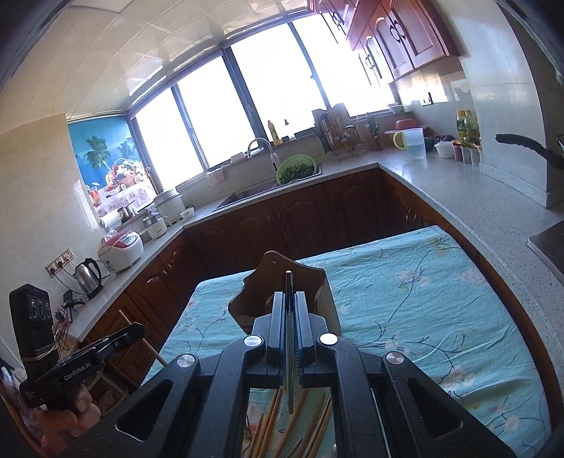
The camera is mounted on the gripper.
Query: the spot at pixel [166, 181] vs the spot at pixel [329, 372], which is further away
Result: spot at pixel [166, 181]
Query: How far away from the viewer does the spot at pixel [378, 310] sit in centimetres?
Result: 36
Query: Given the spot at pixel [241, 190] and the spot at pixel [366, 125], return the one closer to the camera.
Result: spot at pixel [366, 125]
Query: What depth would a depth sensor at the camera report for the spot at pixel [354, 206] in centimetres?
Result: 125
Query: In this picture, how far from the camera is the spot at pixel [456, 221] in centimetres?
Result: 40
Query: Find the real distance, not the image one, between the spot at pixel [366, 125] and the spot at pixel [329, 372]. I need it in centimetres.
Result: 162
